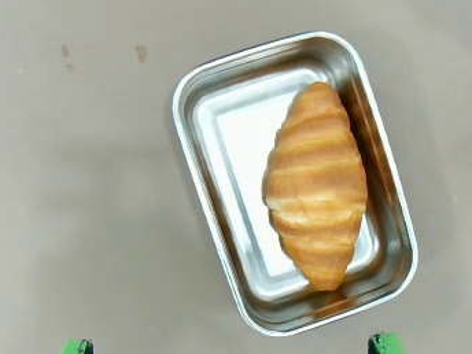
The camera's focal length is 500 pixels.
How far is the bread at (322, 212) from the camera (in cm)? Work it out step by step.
True size ~ 12.5 cm
Edges: (291, 109), (343, 278)
Size in the image = sqrt((343 - 291)**2 + (278 - 109)**2) = 177 px
Depth = focal length * true size / size in the image = 500 * 12.5 / 177 = 35.3 cm
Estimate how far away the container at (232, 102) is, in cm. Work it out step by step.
True size ~ 19.1 cm
Edges: (253, 49), (342, 317)
Size in the image = sqrt((342 - 253)**2 + (317 - 49)**2) = 282 px
Depth = focal length * true size / size in the image = 500 * 19.1 / 282 = 33.9 cm
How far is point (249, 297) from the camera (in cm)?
36.3
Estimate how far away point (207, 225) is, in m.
0.367
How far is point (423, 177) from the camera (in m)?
0.366
